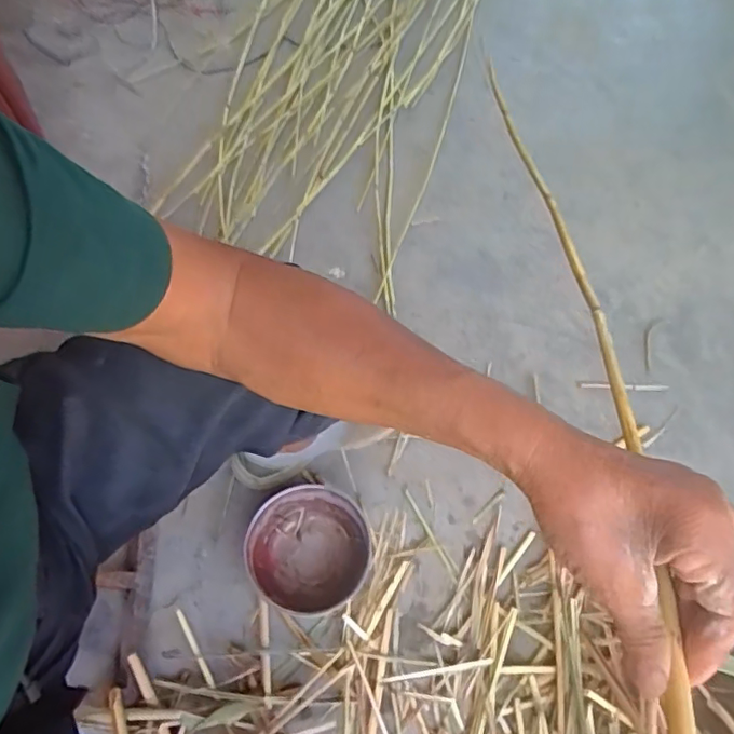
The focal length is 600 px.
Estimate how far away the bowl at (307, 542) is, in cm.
80.7
